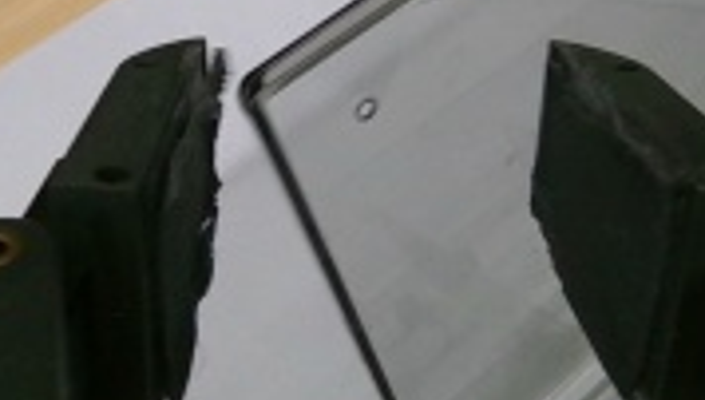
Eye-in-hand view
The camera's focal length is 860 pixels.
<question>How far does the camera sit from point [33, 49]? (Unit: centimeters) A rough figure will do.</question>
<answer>Approx. 29 cm.</answer>
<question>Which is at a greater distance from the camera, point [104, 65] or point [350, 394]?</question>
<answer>Point [104, 65].</answer>
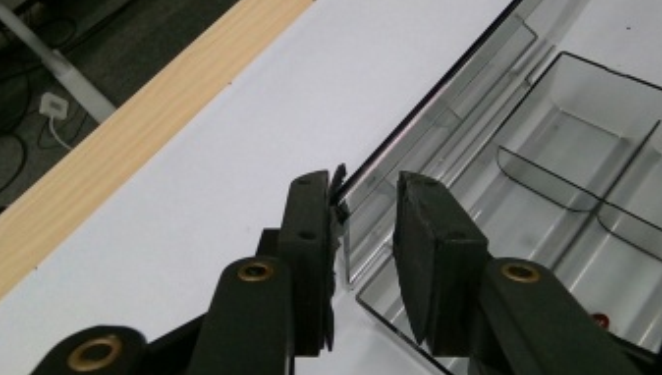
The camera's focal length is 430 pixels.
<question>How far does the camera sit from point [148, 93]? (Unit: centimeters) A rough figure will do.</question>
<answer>Approx. 40 cm.</answer>
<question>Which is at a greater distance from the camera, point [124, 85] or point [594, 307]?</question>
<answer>Point [124, 85].</answer>
